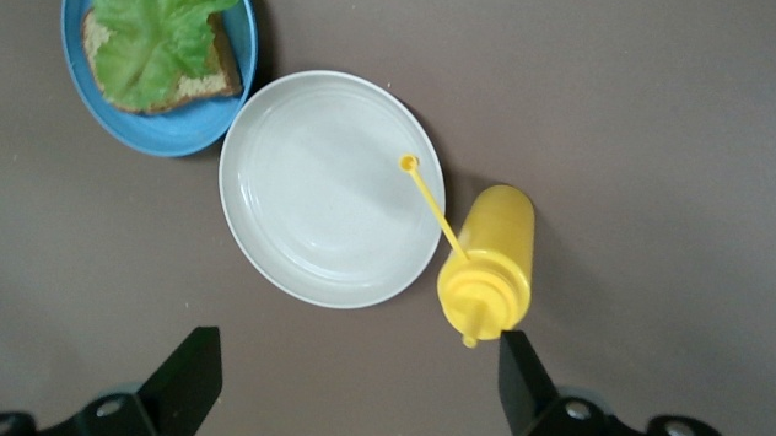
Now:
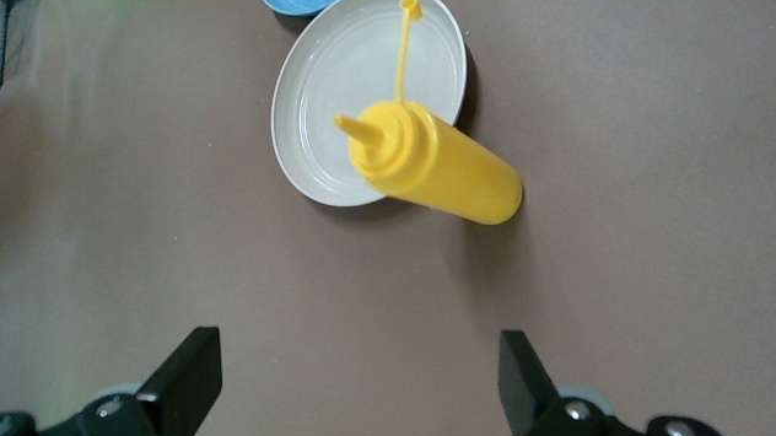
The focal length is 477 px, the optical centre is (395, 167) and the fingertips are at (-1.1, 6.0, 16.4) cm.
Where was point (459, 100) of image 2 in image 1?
[439, 171]
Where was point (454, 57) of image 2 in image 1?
[403, 123]
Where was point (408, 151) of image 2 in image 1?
[515, 307]
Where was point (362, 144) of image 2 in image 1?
[462, 313]
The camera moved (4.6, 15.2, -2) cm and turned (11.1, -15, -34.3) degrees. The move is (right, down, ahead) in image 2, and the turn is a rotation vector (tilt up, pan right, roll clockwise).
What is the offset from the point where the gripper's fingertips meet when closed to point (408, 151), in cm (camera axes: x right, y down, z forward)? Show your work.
Same point in image 1: (515, 307)
Lens distortion: small
Without the rotation = (515, 307) rotated by (-11.1, 15, 34.3) degrees = (517, 520)
Parallax in y = 520 - 151 = 369 px
Pixels from centre = 520 - 167 = 353 px
Depth = (focal length * move down - pixels from centre * move ahead) / parallax = (477 * 15.2 - 353 * (-2)) / 369 = (7250.4 - (-706)) / 369 = 7956.4 / 369 = 21.6 cm
Right of the camera = (x - centre x) * depth / focal length = (408 - 395) * 21.6 / 477 = 0.6 cm
Down from the camera = (y - centre y) * depth / focal length = (151 - 167) * 21.6 / 477 = -0.7 cm
From the fingertips = (right, down, depth) - fingertips = (0.6, -0.7, 21.6) - (-1.1, 6.0, 16.4) = (1.7, -6.7, 5.2) cm
Between the fingers? no
